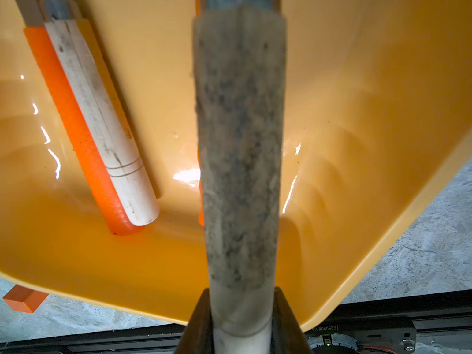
Before I do anything, I need to know how wide the smudged pale handle @ x=110, y=133 is. Give it in inches. Reply in plain English.
The physical width of the smudged pale handle @ x=110, y=133 comes out to 0.9 inches.
How far away from the viewer does the yellow tray @ x=363, y=186 sit (inches)? Reply in plain English.
In camera coordinates, the yellow tray @ x=363, y=186 has a depth of 4.2 inches.
how far away is the smudged pale handle @ x=110, y=133 from the camera in this shot
Give it in inches. Reply in plain English.
Looking through the camera, the smudged pale handle @ x=110, y=133 is about 5.2 inches away.
